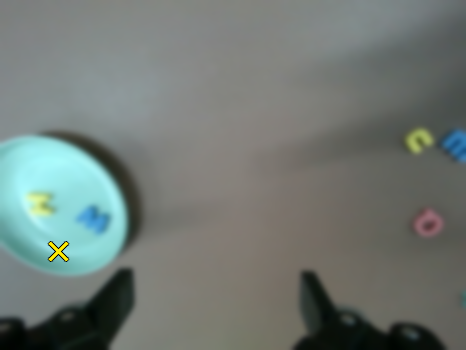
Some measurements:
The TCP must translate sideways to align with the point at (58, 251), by 25 cm to the left.
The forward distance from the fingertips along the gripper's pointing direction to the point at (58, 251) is 24 cm.
